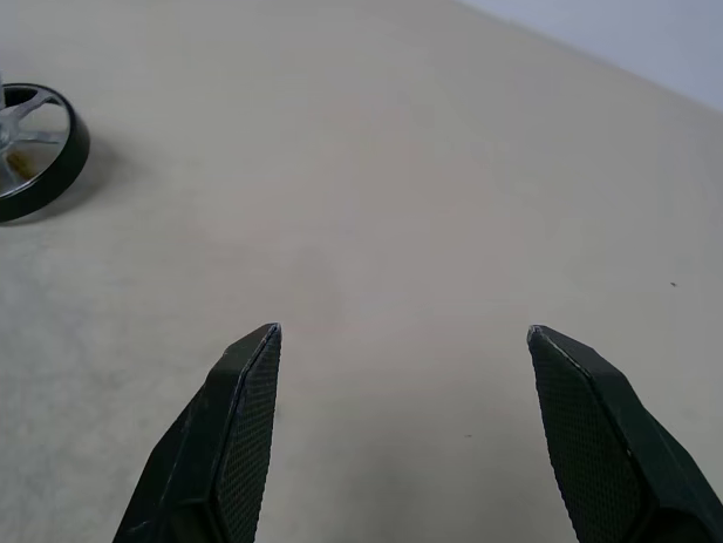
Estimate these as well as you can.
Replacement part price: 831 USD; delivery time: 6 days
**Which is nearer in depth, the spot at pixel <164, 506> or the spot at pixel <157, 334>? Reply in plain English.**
That would be the spot at pixel <164, 506>.

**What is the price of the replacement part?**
The replacement part costs 831 USD.

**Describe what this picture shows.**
Two dark gripper fingers reach over a mostly bare, pale grey-beige surface, with part of a black-rimmed, silver-spoked round object at the left edge.

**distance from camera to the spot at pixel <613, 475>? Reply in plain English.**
6.9 centimeters from the camera.

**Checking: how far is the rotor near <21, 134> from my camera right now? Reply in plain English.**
I'd estimate 21.9 centimeters.

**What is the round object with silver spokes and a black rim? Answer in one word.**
Wheel

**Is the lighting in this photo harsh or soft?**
The lighting is soft and fairly dim, with only faint shadows.

